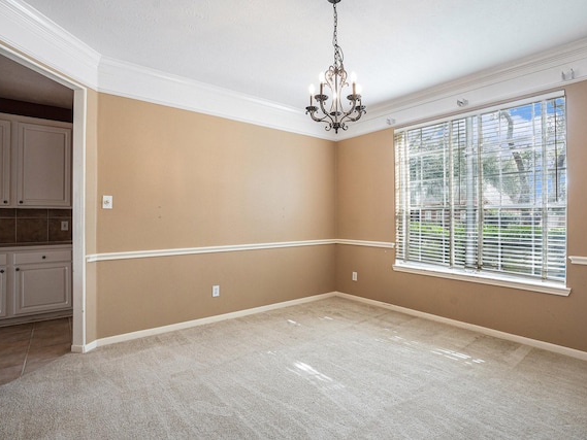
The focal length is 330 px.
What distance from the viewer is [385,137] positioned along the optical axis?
14.7 feet

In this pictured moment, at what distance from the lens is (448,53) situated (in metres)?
3.00

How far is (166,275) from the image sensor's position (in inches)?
143

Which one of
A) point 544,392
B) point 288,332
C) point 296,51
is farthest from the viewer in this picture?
point 288,332

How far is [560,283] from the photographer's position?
3006 mm

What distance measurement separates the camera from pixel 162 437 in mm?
1916

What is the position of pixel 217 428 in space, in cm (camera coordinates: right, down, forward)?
(-45, 124, 200)

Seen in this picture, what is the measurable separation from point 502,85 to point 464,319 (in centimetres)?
252

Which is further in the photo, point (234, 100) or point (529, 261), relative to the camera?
point (234, 100)

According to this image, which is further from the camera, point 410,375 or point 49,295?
point 49,295

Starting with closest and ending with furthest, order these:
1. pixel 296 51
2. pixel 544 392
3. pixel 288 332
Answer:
pixel 544 392 → pixel 296 51 → pixel 288 332

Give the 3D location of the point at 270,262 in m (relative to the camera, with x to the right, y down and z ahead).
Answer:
(-0.30, 0.57, 4.48)

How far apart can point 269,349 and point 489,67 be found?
3.53m

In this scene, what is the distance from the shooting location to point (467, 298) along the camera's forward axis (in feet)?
11.9

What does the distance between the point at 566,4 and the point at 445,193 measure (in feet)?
6.54

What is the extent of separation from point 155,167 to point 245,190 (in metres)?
1.10

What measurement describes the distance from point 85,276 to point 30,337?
117cm

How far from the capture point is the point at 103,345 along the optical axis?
324 centimetres

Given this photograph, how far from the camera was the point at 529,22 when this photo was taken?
8.19 feet

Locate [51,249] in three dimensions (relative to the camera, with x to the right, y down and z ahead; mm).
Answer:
(-2964, 367, 4152)

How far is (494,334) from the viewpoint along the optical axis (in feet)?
11.1

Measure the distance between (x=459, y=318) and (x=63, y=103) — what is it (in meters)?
5.51
